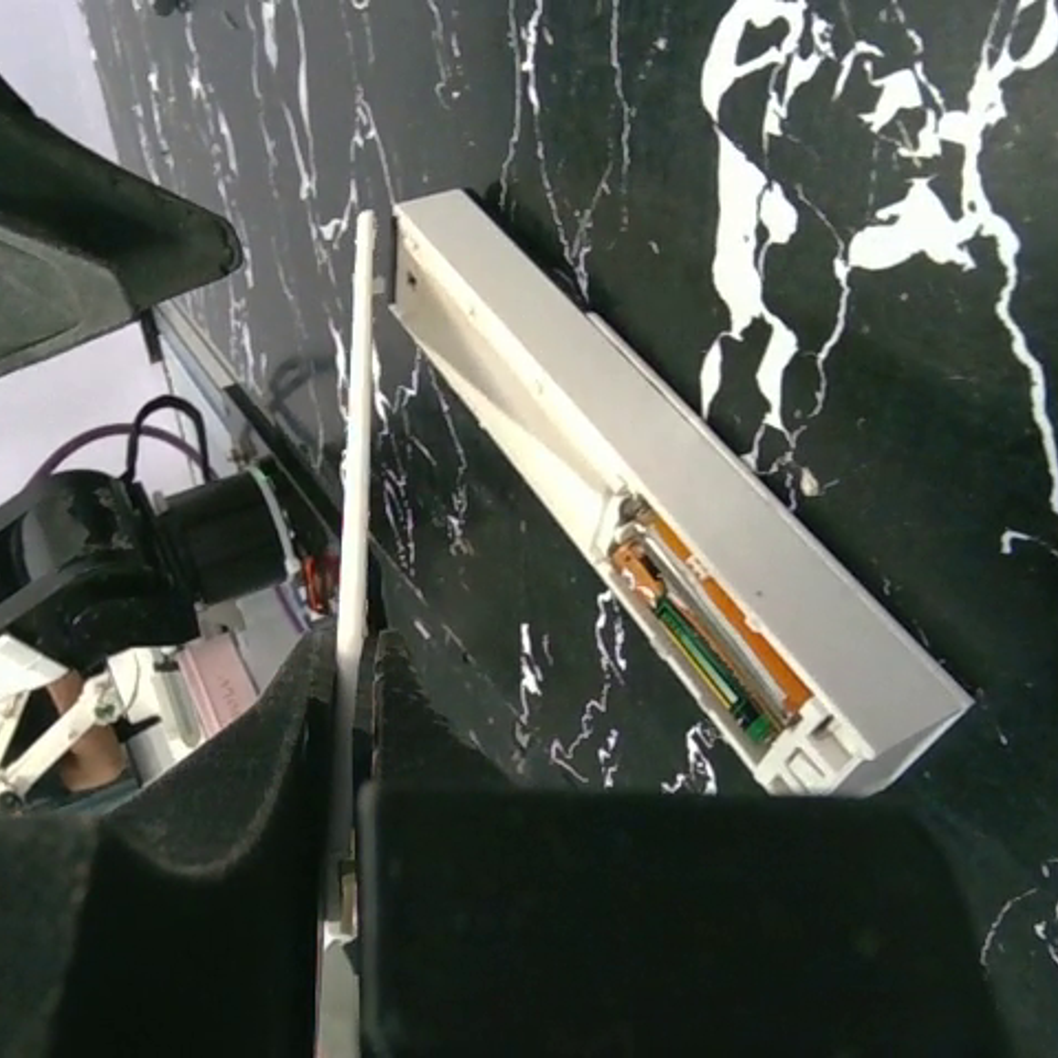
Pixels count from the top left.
The true width of the long white open plastic box at (699,474) is 3.4 cm.
Judging by eye, the long white open plastic box at (699,474) is 16.6 cm from the camera.
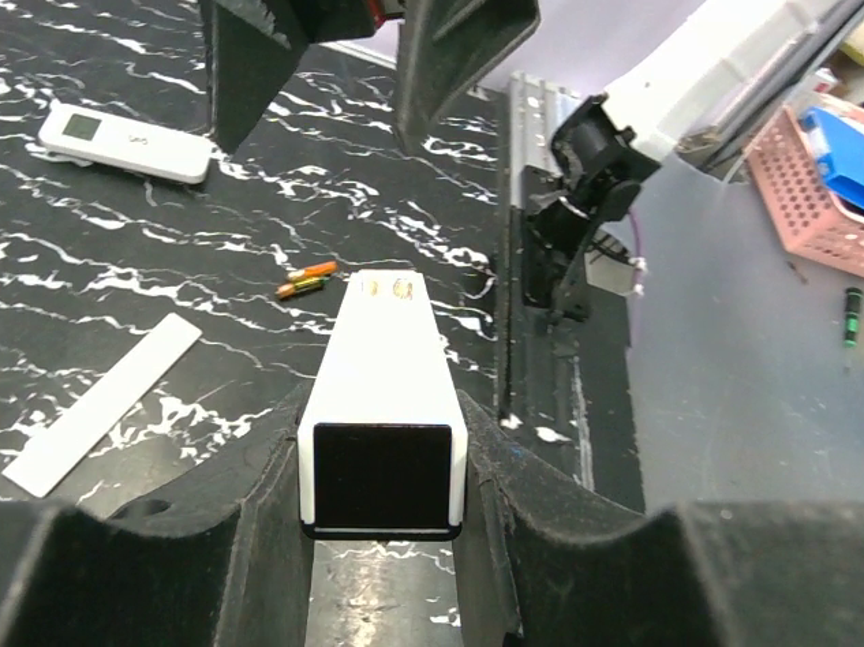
Judging by eye, the long white block at (384,361) is 13.0 cm from the camera.
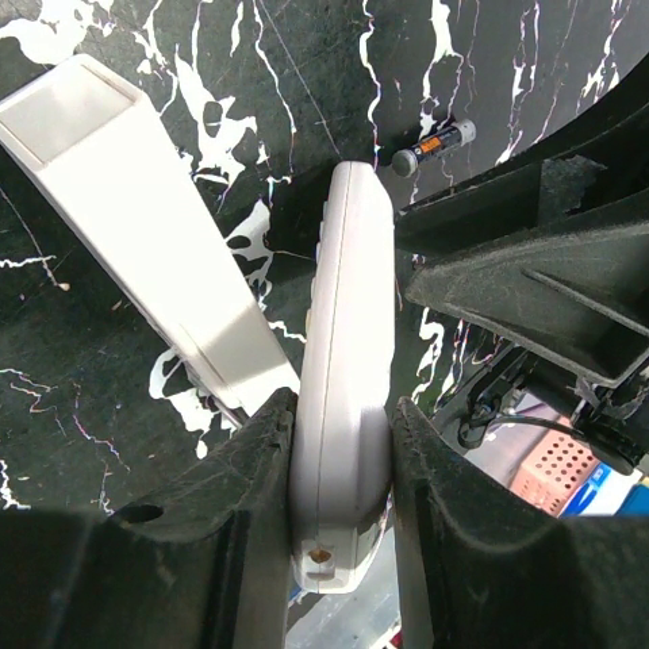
Judging by eye, the remote control at (350,271) is 15.0 cm from the camera.
